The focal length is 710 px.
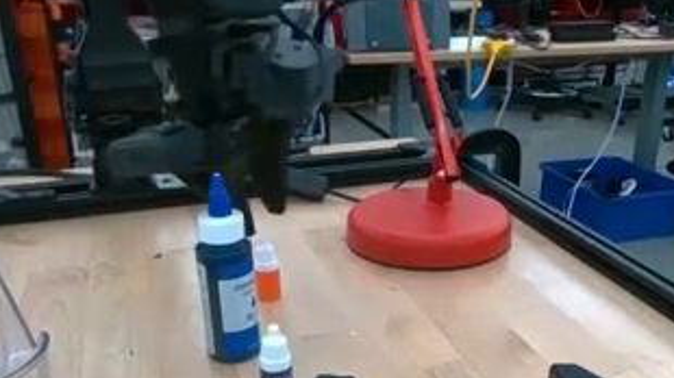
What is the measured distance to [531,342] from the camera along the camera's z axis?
465mm

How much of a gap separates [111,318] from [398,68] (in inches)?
82.76

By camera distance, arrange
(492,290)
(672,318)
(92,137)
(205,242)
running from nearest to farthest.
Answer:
(205,242)
(672,318)
(492,290)
(92,137)

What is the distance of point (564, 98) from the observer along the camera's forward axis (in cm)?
406.0

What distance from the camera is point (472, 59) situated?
2470 millimetres

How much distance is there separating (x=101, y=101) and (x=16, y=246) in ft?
0.509

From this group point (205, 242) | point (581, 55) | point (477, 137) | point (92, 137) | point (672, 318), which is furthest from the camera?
point (581, 55)

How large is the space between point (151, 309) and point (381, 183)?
0.347 meters

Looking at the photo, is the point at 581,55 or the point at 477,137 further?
the point at 581,55

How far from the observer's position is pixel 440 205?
2.114 feet

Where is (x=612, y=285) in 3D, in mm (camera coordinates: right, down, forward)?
(221, 77, 542)

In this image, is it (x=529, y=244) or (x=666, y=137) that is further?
(x=666, y=137)

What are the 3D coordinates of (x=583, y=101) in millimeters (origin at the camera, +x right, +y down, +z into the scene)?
(1444, -511, 4072)

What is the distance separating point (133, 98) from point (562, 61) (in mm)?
2136

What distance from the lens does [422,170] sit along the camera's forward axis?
81.8 centimetres

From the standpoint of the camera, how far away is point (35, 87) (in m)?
2.449

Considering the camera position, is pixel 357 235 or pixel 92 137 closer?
pixel 357 235

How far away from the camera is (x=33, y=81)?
243.8 centimetres

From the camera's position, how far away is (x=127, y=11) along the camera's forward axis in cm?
71.4

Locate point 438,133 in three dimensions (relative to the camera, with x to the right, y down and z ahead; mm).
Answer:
(90, -48, 625)

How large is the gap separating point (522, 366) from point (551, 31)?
2467mm

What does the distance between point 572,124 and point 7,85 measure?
2.740 m

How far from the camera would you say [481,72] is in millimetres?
2893
